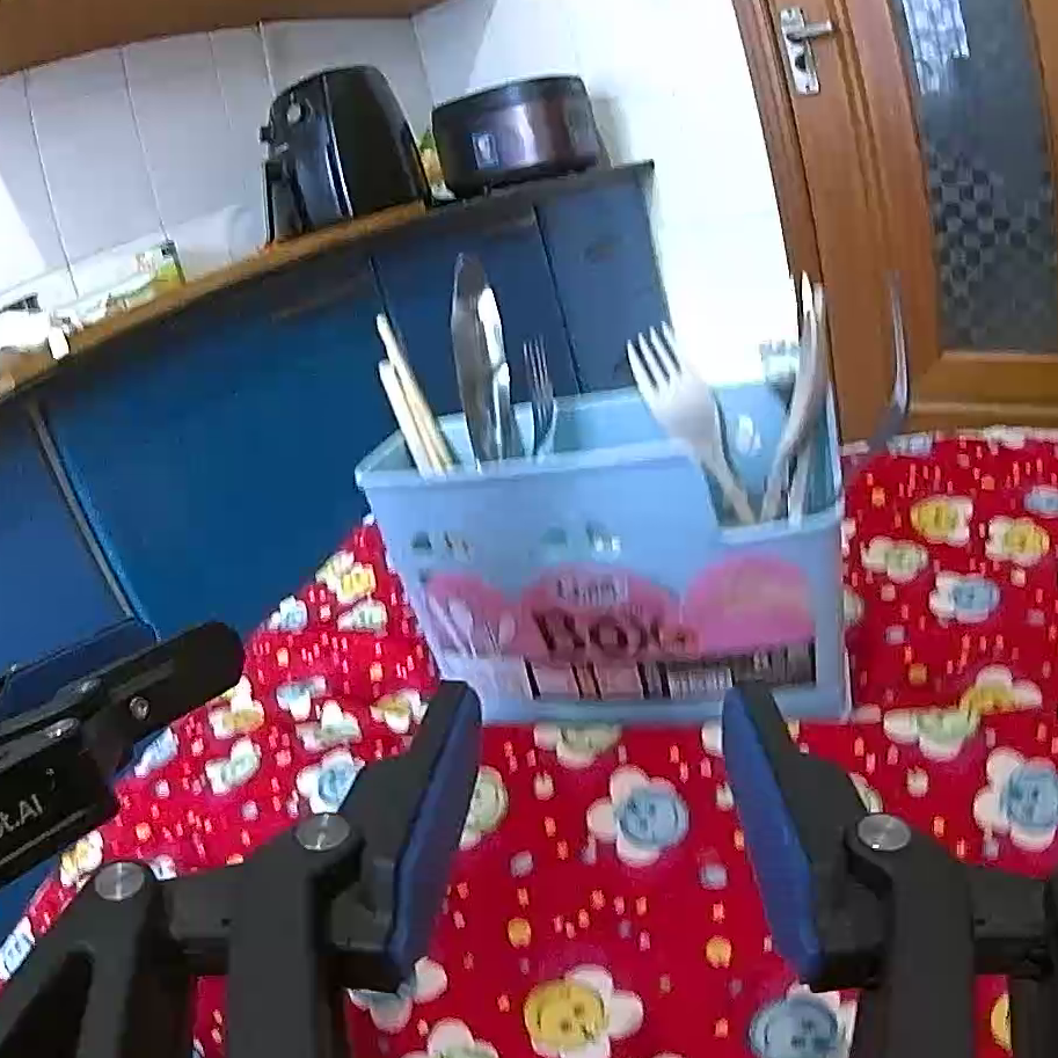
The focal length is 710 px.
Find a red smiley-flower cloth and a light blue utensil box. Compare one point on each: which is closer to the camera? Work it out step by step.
Red smiley-flower cloth: at (598, 1040), depth ≈ 18.1 cm
Light blue utensil box: at (579, 579), depth ≈ 26.6 cm
Depths: 18.1 < 26.6
Answer: red smiley-flower cloth
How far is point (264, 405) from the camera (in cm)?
72.2
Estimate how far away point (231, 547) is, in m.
0.698
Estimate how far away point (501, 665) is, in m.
0.306
